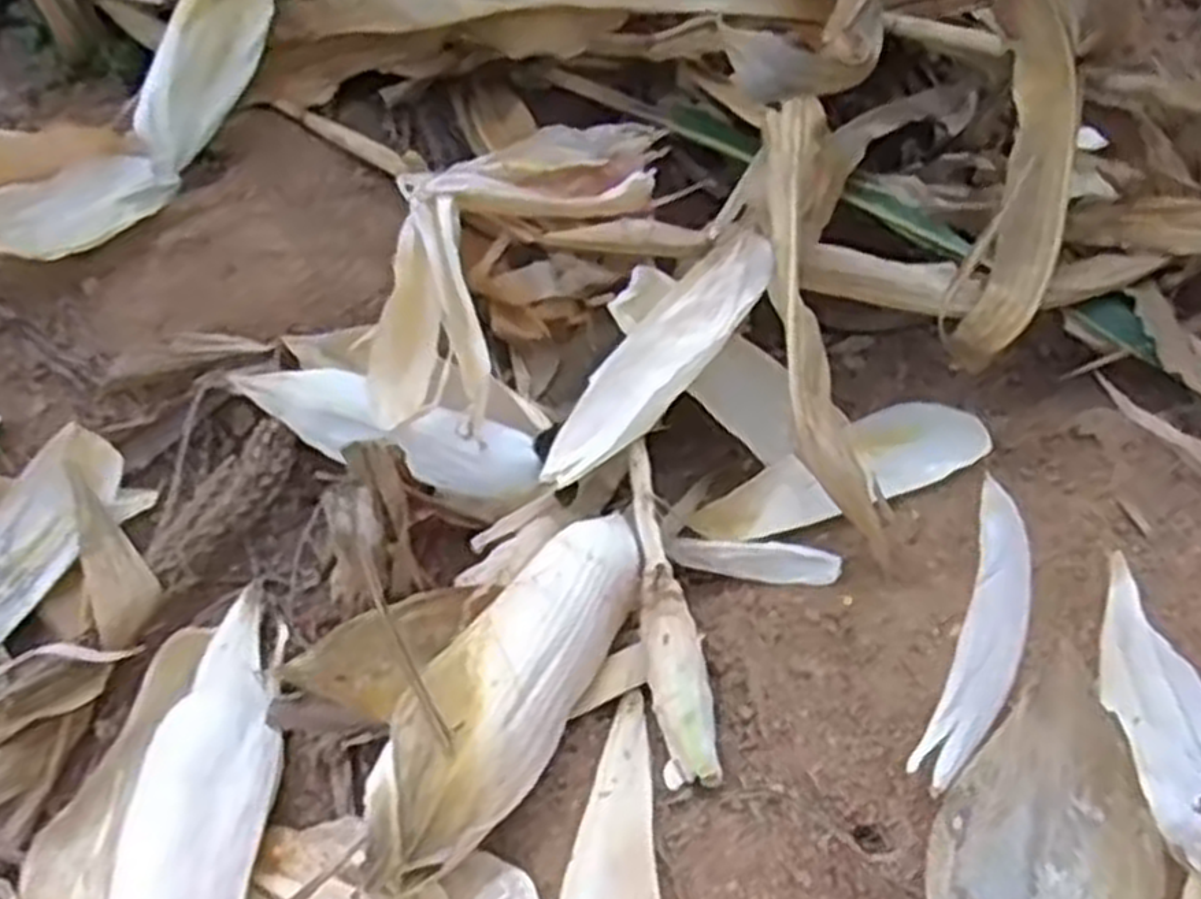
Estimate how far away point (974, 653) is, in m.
0.603
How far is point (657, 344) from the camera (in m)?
0.727
